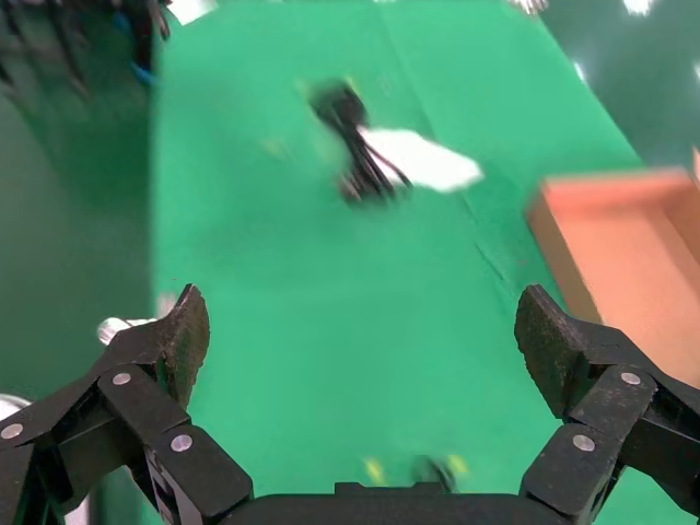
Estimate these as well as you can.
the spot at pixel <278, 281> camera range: 0.44 metres.
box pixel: <660, 264>
